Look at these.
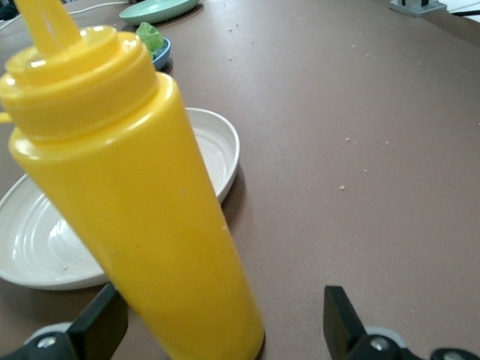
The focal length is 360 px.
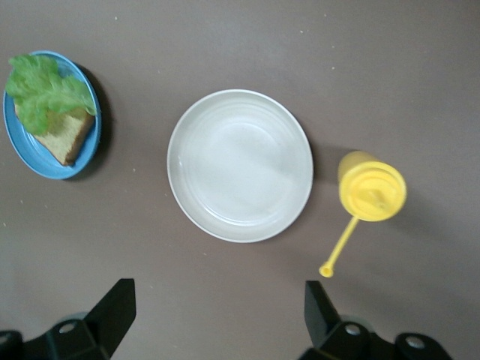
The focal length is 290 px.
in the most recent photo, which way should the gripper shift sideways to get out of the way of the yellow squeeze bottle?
Left.
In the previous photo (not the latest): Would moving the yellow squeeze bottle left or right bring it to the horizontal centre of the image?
Right.
